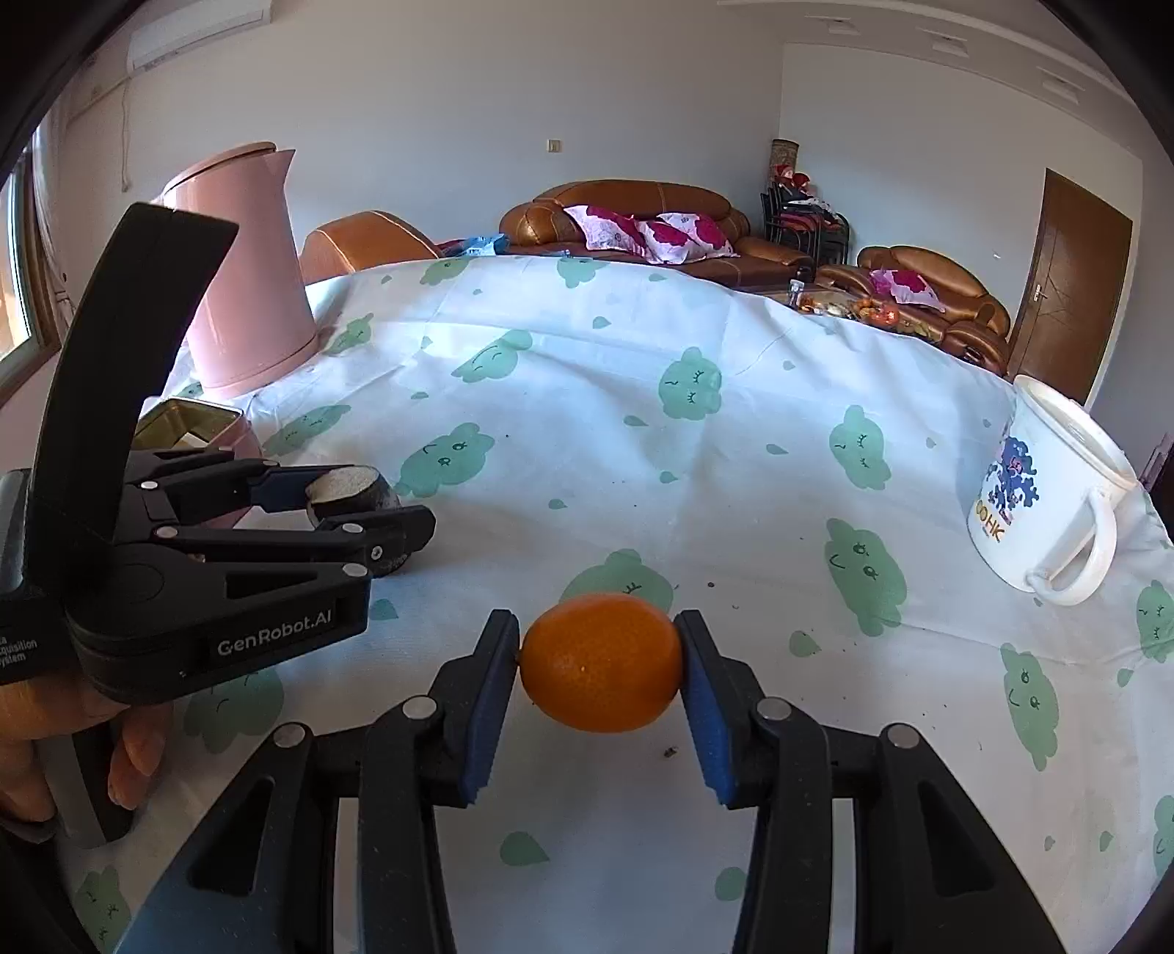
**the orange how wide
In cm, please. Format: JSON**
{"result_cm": 3.8}

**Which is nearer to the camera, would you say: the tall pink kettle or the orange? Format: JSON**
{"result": "orange"}

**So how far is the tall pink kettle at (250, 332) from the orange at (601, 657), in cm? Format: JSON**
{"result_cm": 40.9}

